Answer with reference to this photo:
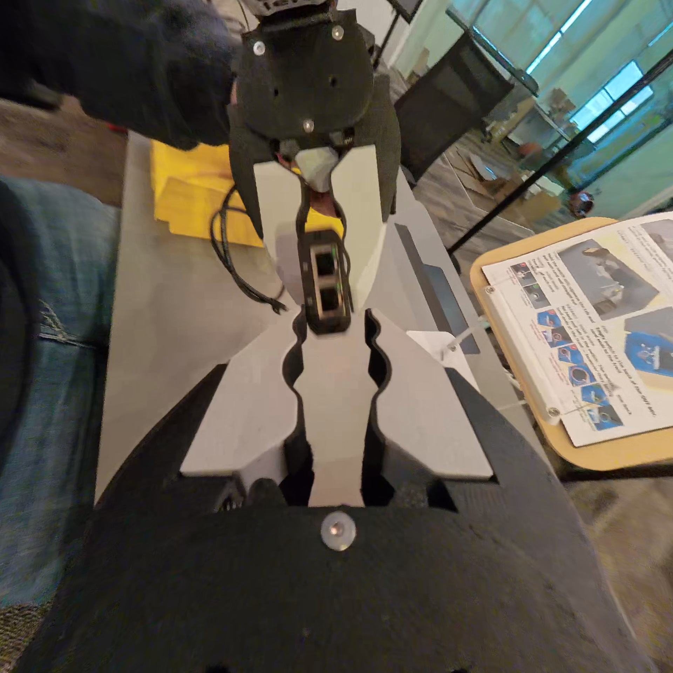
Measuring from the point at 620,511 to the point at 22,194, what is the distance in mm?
3003

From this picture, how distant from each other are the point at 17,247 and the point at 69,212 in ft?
0.287

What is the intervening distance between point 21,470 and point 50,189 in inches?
12.99

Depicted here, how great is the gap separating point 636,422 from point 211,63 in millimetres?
578

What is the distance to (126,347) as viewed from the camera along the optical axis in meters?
0.324

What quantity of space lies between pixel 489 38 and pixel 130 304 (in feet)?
22.016

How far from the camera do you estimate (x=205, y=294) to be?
0.403 metres

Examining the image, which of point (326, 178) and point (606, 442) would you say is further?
point (606, 442)

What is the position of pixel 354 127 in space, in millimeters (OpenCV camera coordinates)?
(10, -113, 153)

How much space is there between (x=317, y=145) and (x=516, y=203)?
443.7 cm

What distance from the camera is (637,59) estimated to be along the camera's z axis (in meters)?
4.278

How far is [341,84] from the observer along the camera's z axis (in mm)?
145

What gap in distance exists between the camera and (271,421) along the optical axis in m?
0.074

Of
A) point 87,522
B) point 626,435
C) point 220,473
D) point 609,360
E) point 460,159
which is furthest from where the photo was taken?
point 460,159

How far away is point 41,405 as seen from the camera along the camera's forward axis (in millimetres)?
280

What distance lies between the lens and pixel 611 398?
14.38 inches

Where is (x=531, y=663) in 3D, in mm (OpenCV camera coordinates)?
(26, 43, 37)

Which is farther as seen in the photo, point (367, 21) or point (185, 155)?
point (367, 21)

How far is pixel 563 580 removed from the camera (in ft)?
0.155

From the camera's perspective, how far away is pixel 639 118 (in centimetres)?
434.9

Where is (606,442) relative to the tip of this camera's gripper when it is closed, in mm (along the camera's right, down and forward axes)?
(337, 147, 200)

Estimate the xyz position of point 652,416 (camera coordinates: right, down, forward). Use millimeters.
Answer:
(391, 99, 349)

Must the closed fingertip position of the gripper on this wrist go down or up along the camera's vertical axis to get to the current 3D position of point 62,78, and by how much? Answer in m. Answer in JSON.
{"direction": "up", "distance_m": 0.215}

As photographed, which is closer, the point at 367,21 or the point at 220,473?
the point at 220,473

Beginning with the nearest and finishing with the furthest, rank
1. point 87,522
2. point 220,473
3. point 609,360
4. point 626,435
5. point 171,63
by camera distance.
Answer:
point 220,473 < point 171,63 < point 87,522 < point 626,435 < point 609,360

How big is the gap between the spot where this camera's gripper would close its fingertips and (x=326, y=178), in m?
0.092

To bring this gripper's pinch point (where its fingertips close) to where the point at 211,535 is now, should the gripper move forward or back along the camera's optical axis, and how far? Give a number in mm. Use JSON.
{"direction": "back", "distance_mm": 104}
